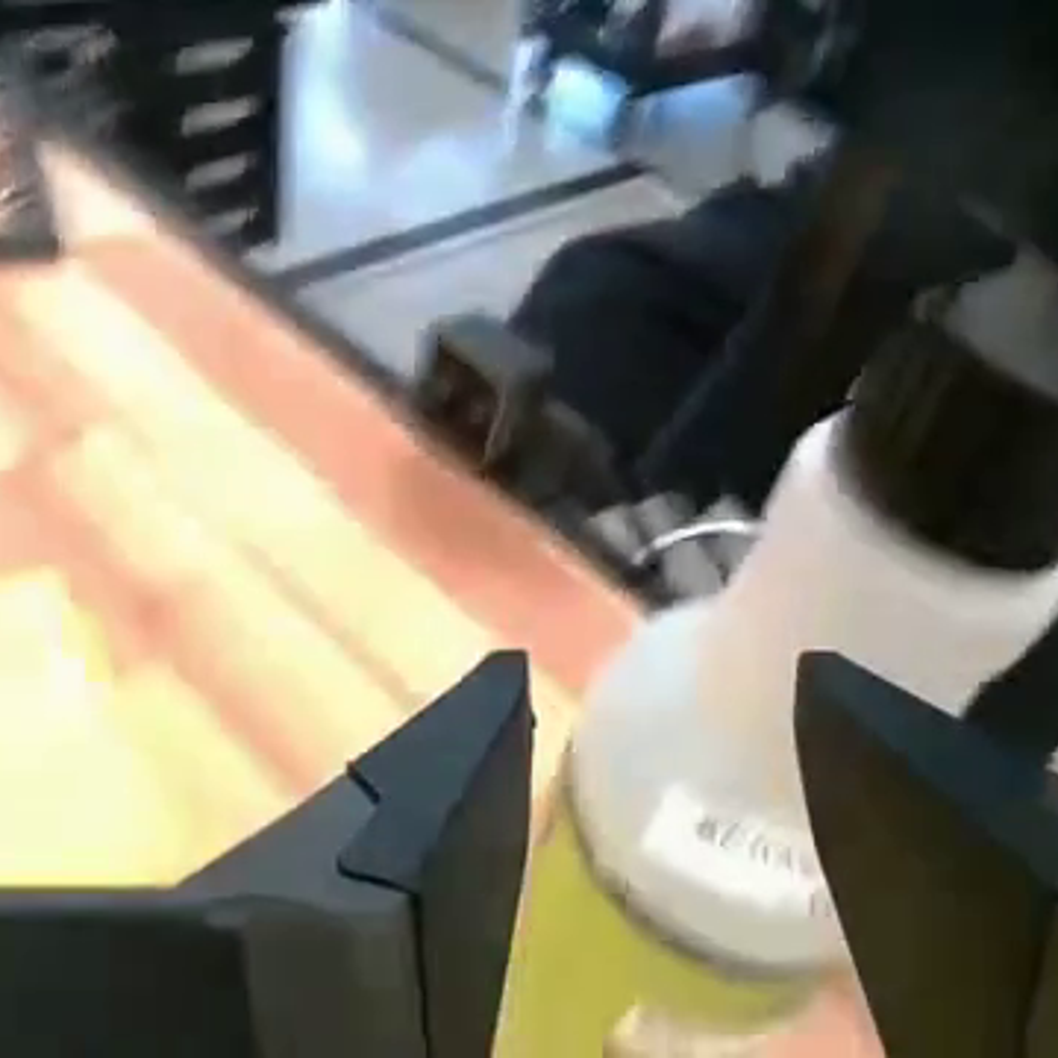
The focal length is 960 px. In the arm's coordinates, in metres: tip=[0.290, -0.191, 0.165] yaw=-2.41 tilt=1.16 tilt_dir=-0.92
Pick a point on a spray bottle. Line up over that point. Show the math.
Spray bottle: pixel (709, 742)
Going straight down, the gripper lands: below the image
Offset right in the image ≈ 0.013 m
Offset up in the image ≈ 0.015 m
Image right, in the arm's axes = (cos(yaw), sin(yaw)) = (cos(-2.41), sin(-2.41)) = (-0.744, -0.668)
Image up, in the arm's axes = (-sin(yaw), cos(yaw)) = (0.668, -0.744)
Move = offset right × image right + offset up × image up = 0.013 × (-0.744, -0.668) + 0.015 × (0.668, -0.744) = (0.000, -0.020) m
Goal = tip + move = (0.290, -0.191) + (0.000, -0.020) = (0.290, -0.211) m
Distance to move = √(0.000² + (-0.020)²) = 0.02000 m
Lined up to begin with (within 0.02 m)? 0.02000 ≥ 0.02, so no
